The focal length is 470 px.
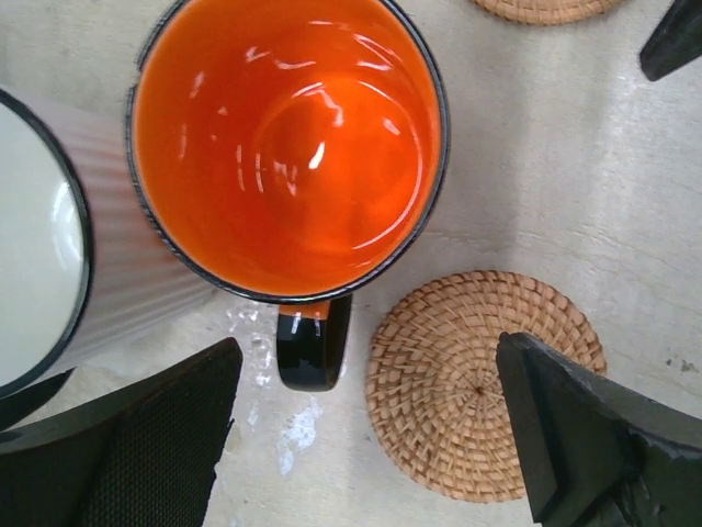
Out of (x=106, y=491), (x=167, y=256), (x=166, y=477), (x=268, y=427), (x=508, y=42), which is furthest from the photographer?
(x=268, y=427)

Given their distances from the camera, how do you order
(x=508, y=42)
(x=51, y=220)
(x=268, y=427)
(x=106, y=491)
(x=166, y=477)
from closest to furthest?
(x=106, y=491) < (x=166, y=477) < (x=51, y=220) < (x=508, y=42) < (x=268, y=427)

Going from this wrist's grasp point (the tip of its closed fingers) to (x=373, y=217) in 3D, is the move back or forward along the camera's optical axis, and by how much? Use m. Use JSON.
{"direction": "forward", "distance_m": 0.050}

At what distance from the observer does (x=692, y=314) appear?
0.620 feet

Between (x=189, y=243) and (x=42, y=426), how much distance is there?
5.9cm

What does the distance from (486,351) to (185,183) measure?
136mm

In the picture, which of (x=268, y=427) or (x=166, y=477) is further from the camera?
(x=268, y=427)

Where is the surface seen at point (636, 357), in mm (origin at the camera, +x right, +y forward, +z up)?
(127, 195, -42)

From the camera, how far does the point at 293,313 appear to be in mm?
139

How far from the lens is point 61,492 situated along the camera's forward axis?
71 millimetres

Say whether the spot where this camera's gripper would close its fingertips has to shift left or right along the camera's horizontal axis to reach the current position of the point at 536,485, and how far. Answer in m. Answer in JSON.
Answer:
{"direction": "right", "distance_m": 0.038}

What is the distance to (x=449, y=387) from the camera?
0.676ft

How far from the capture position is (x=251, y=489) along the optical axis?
0.232m

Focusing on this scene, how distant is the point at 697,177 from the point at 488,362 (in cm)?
11.9

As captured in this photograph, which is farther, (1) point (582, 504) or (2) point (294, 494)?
(2) point (294, 494)

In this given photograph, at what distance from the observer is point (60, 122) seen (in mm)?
133

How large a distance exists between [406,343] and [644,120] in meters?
0.139

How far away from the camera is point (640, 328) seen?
193mm

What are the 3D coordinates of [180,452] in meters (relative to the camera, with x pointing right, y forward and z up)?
(-0.037, 0.108, -0.042)

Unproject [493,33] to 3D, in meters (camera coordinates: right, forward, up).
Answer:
(0.060, 0.193, 0.097)

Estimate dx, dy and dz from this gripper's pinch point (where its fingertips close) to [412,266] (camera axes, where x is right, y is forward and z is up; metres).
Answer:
(0.019, 0.060, 0.025)

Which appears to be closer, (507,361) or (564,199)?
(507,361)

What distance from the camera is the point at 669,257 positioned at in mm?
189

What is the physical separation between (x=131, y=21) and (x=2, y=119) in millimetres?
115

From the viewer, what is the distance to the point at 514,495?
0.205m

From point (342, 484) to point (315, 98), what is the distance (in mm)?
173

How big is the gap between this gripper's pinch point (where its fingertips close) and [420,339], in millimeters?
62
